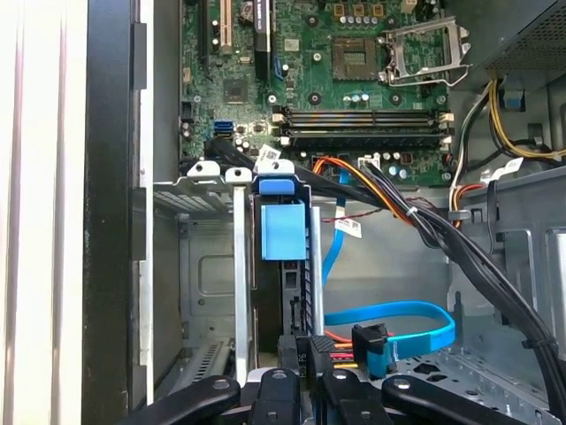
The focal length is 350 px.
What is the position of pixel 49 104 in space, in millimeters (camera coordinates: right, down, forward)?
(-216, -106, 322)

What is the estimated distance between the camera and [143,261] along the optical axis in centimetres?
15.2

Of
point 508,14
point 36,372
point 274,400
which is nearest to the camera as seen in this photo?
point 274,400

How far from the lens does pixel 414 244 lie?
1.091 ft

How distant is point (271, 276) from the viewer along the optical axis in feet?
0.559

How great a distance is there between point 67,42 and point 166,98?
15.7 cm

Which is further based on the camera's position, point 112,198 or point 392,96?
point 392,96

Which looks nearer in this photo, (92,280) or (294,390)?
(294,390)

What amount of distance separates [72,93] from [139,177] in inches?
9.39

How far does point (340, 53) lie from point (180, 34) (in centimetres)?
14.7

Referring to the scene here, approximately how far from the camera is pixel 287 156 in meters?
0.309

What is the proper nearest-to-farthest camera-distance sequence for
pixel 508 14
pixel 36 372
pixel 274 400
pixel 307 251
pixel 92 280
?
1. pixel 274 400
2. pixel 92 280
3. pixel 307 251
4. pixel 508 14
5. pixel 36 372

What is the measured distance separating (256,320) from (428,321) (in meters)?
0.220

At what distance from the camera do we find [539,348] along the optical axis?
0.194 m

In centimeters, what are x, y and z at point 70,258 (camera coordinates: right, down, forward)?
(-18.9, 3.7, 31.0)

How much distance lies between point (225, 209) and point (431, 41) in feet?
0.817

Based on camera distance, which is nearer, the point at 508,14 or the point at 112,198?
the point at 112,198

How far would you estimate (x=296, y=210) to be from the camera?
166mm

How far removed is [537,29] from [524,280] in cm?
17.5

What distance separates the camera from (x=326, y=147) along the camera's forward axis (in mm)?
305

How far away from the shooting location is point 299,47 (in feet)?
1.056

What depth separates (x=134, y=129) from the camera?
15.3cm

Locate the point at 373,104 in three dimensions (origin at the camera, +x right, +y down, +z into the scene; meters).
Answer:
(0.084, -0.104, 0.321)
